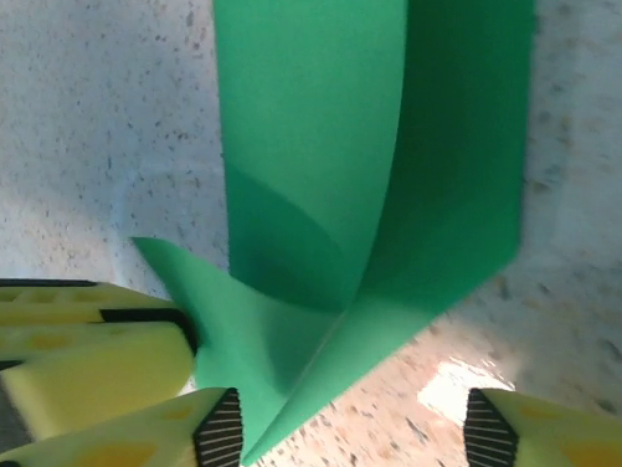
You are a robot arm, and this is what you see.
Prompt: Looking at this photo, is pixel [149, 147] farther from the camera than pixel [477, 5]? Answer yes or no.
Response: Yes.

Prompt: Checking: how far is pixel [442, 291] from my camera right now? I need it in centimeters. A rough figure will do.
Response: 10 centimeters.

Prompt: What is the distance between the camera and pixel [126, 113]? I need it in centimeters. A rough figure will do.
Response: 21 centimeters.

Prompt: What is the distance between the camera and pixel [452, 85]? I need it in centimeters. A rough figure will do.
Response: 9 centimeters.

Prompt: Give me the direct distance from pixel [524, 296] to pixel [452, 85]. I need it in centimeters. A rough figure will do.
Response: 4 centimeters.

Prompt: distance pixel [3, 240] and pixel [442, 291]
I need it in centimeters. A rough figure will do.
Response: 37 centimeters.

